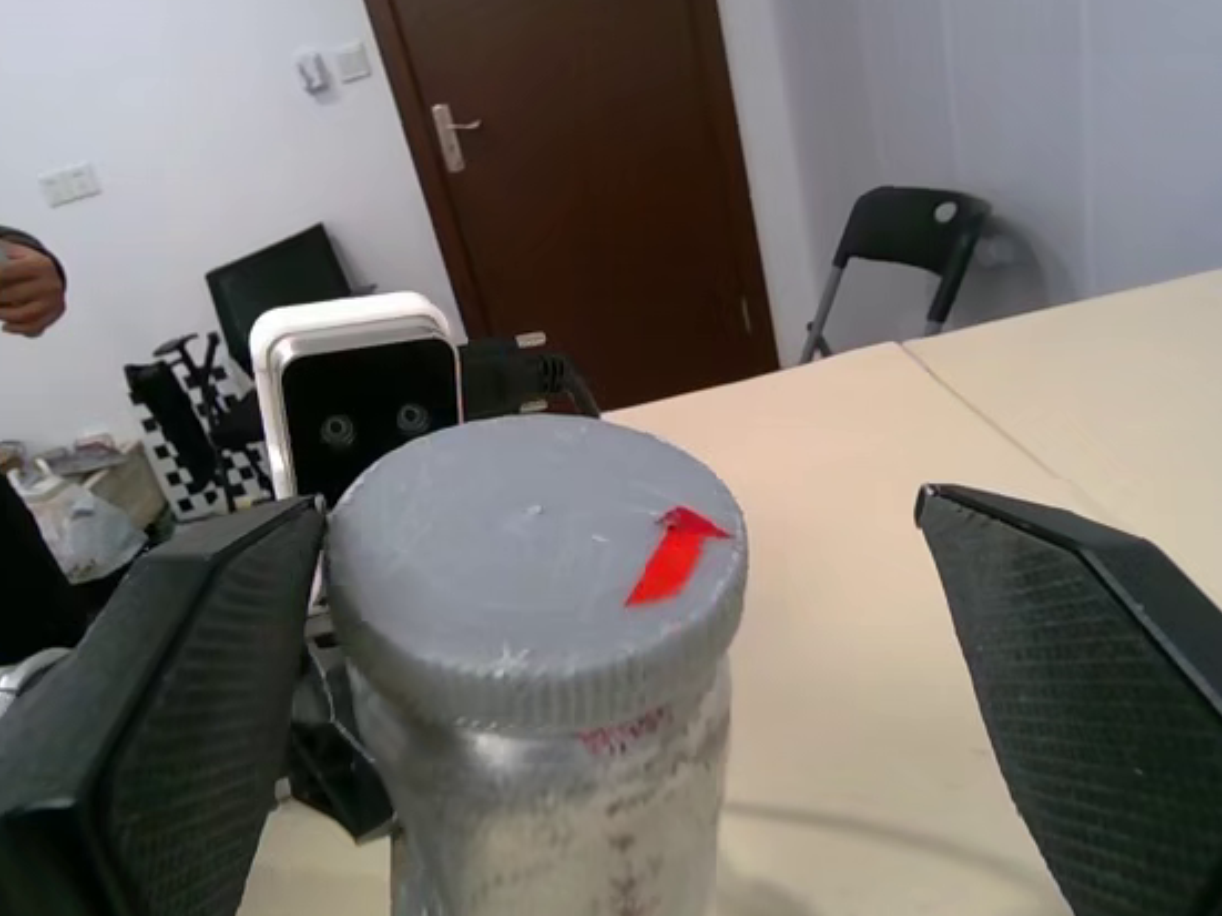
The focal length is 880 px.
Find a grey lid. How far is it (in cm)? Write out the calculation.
Pixel: (493, 548)
Edge pixels: (329, 573), (746, 573)
Apparent size = 746 - 329 = 417 px
True size ≈ 4.4 cm
Distance from the camera = focal length · true size / apparent size = 880 · 4.4 / 417 = 9.3 cm
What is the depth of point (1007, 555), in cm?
8.4
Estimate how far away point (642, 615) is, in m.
0.083
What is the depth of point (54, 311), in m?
0.813
